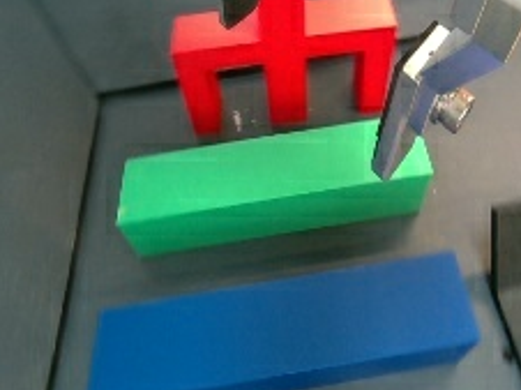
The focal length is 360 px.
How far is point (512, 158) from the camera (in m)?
0.27
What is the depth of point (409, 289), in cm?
19.3
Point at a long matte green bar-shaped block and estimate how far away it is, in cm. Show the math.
Position in the image: (224, 192)
Endpoints: (118, 210), (427, 160)
Size in the image = sqrt((427 - 118)^2 + (210 - 160)^2) = 313 px
Physical size: about 19.8 cm
Distance from the camera = focal length * physical size / size in the image = 360 * 19.8 / 313 = 22.8 cm
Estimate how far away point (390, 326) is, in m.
0.18
